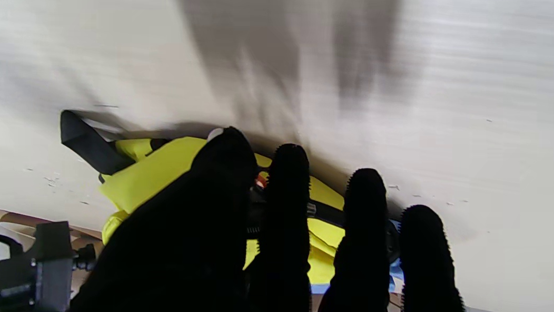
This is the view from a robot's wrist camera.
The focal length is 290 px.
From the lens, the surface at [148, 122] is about 23.6 centimeters away.
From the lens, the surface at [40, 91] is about 23.5 centimeters away.
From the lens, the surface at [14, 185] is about 56.6 centimeters away.
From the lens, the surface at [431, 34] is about 11.7 centimeters away.
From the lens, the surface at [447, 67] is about 12.9 centimeters away.
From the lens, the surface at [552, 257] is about 28.6 centimeters away.
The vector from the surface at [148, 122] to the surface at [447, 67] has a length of 21.2 centimeters.
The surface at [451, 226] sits 27.7 centimeters from the camera.
